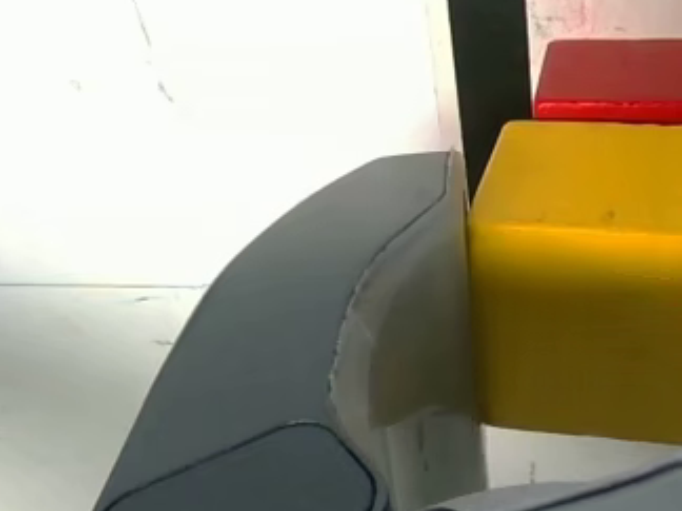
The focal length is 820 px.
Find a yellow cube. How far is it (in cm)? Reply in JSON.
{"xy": [600, 270], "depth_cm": 11.5}
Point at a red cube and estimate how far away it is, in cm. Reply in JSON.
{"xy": [640, 76], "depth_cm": 16.6}
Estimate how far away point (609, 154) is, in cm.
13.6
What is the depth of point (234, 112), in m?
0.21
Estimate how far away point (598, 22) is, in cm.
18.7
